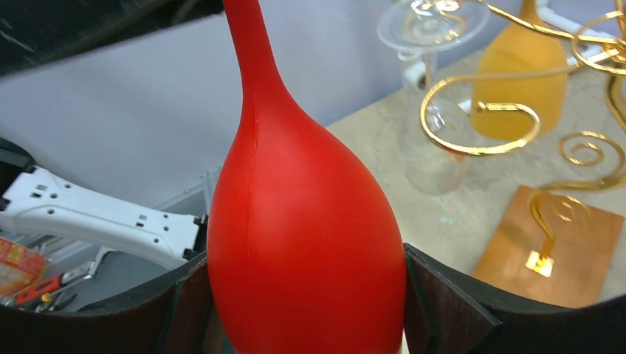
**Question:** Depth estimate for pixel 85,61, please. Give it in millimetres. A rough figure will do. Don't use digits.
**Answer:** Four hundred ninety-three millimetres

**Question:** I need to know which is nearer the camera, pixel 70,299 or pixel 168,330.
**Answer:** Pixel 168,330

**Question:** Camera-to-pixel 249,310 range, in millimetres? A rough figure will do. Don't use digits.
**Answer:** Eighty-seven millimetres

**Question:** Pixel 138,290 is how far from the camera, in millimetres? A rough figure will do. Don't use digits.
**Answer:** Eighty-five millimetres

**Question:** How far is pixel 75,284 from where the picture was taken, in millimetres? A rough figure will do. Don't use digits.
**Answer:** Six hundred twenty-three millimetres

